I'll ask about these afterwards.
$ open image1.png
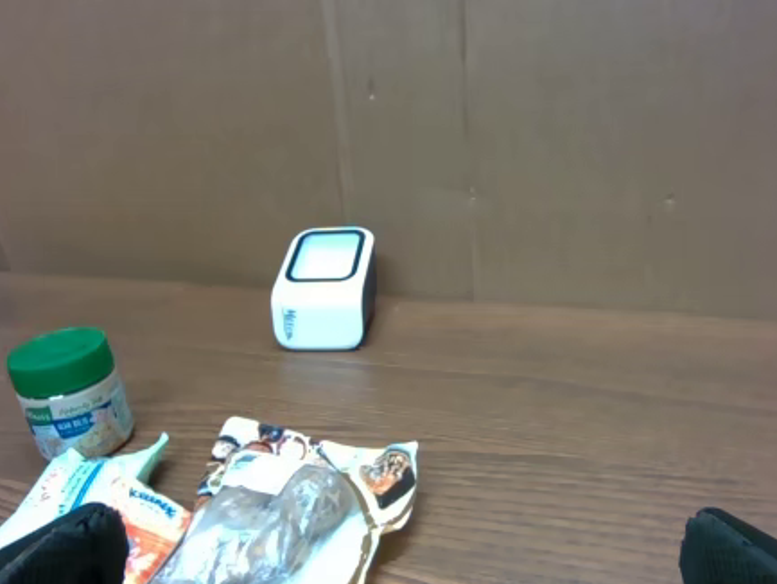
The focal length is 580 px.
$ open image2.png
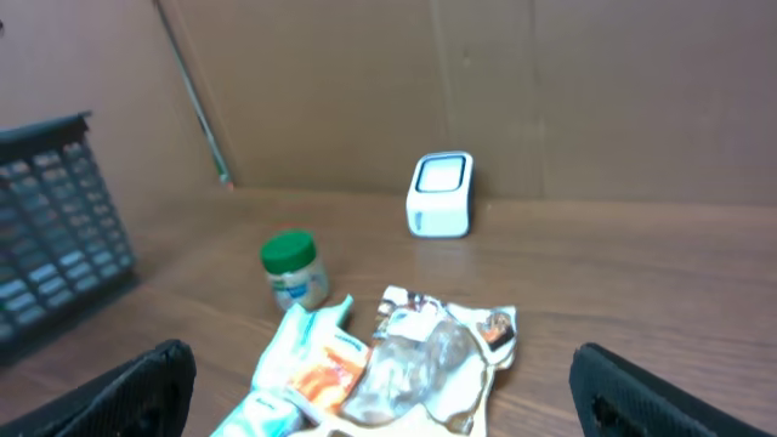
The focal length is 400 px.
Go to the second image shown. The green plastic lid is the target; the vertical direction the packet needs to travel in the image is up.
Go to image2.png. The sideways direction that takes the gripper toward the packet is left.
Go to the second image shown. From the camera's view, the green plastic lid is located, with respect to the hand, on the left.
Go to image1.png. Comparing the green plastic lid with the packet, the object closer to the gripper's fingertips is the packet.
